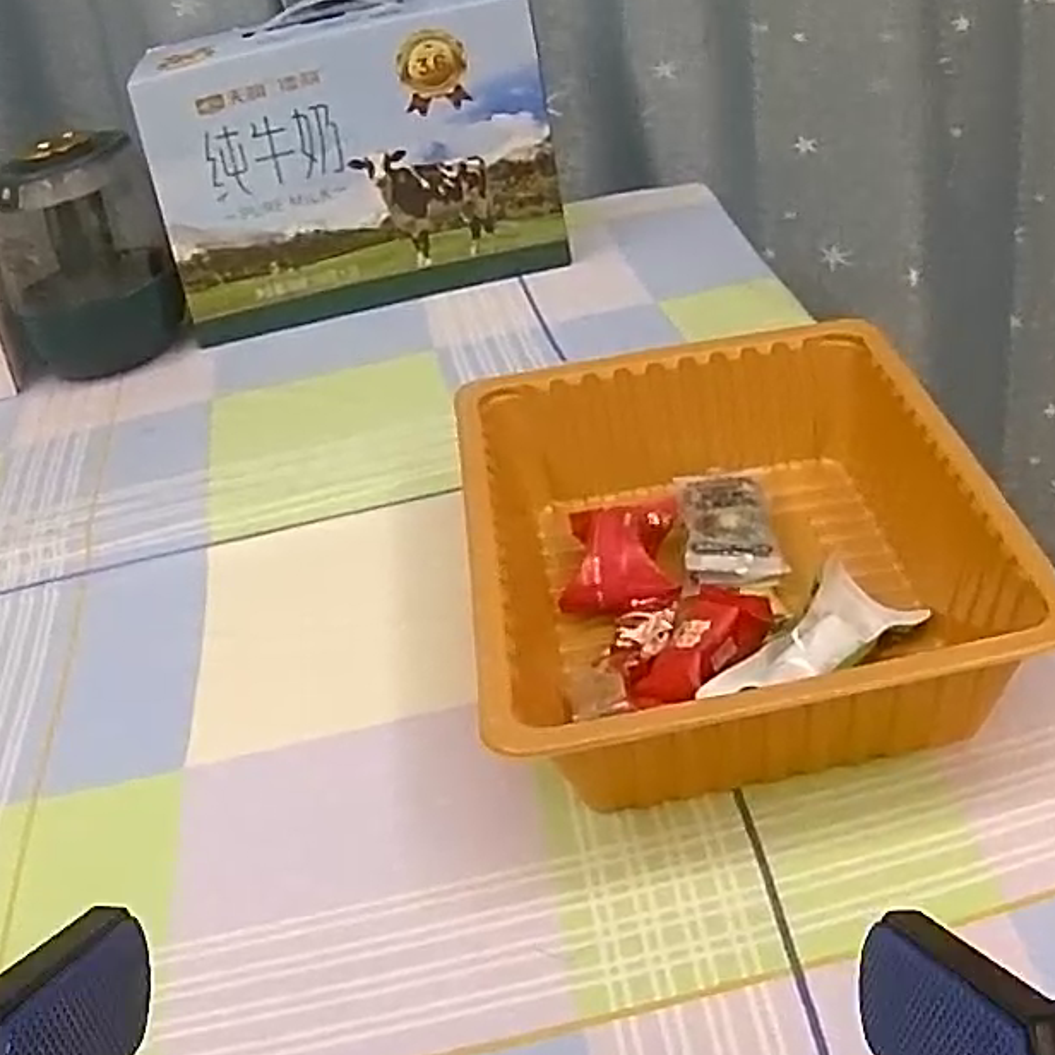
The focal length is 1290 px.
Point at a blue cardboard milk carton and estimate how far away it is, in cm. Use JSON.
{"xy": [357, 192], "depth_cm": 84.2}
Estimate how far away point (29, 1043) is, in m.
0.099
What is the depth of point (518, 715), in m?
0.442
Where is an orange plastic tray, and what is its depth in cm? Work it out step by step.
Position in the image: (990, 535)
Edges: (471, 611), (1013, 511)
Span in the image = sqrt((1013 - 471)^2 + (611 - 511)^2) = 551 px
Actual span: about 21.6 cm
Depth = focal length * actual span / span in the image = 1290 * 21.6 / 551 = 50.6 cm
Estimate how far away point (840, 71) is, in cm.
102.4
